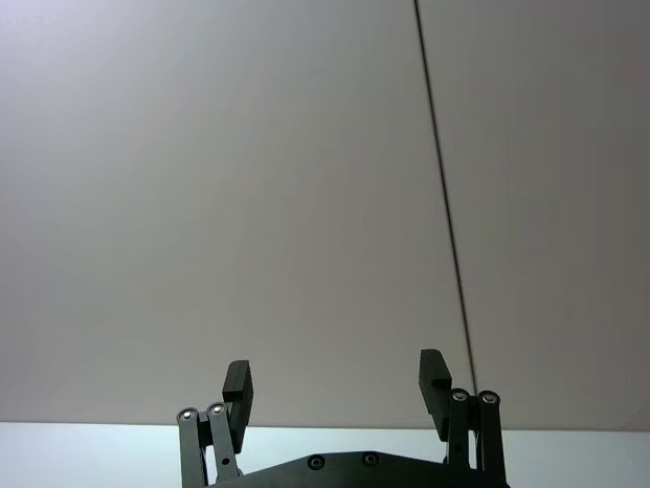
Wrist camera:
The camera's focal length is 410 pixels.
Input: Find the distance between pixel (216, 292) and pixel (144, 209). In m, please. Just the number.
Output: 0.158
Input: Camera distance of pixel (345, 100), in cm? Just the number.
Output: 47.6
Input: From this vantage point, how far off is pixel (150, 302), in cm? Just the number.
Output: 64.6
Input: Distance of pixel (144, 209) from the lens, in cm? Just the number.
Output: 59.7
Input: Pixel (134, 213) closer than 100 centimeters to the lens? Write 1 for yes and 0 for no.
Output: 1
